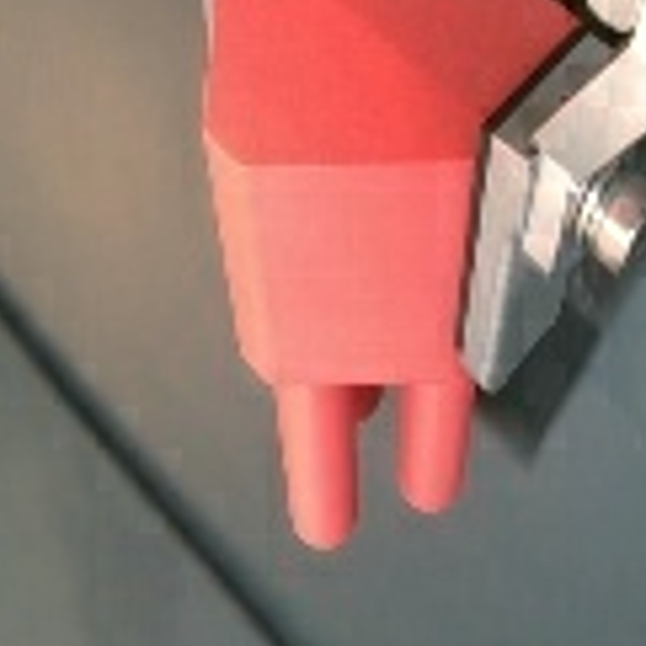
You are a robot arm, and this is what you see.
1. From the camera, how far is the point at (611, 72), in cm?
Close to 9.4 centimeters.
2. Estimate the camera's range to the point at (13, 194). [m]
Roughly 0.350 meters from the viewpoint.
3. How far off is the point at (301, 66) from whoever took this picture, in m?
It's about 0.116 meters away.
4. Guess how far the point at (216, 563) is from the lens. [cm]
Its depth is about 33.5 centimeters.
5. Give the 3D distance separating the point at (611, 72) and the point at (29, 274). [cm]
~30.2 centimeters
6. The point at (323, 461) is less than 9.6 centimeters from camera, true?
no
